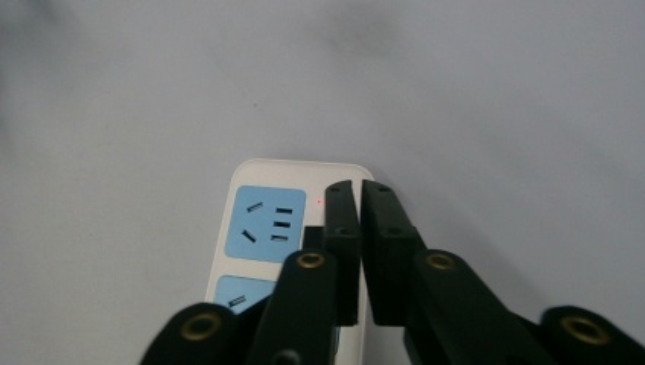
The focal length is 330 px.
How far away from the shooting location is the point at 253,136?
0.654 feet

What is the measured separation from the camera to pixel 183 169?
0.200 meters

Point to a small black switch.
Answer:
(312,236)

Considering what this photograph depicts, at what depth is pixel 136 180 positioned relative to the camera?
20.4 centimetres

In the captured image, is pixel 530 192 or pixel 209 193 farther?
pixel 209 193

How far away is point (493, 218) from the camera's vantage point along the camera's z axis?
0.161 meters

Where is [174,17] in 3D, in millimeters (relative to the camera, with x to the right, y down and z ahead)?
(-110, -123, 246)

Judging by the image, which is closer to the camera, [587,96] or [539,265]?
[539,265]

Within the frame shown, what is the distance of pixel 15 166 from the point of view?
8.81 inches

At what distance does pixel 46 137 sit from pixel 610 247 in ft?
1.104

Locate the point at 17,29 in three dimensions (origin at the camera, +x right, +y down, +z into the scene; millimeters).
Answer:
(-252, -126, 273)

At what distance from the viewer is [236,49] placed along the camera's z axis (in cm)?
22.5

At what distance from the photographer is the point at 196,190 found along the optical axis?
0.194 m

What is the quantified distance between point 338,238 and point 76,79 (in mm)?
266

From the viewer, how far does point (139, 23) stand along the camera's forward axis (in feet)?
0.821

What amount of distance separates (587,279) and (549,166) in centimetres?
5.4

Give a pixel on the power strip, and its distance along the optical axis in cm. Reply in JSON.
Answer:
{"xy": [259, 221], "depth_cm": 15.0}

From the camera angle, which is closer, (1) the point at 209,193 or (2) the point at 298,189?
(2) the point at 298,189

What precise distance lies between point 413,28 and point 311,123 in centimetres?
8.9
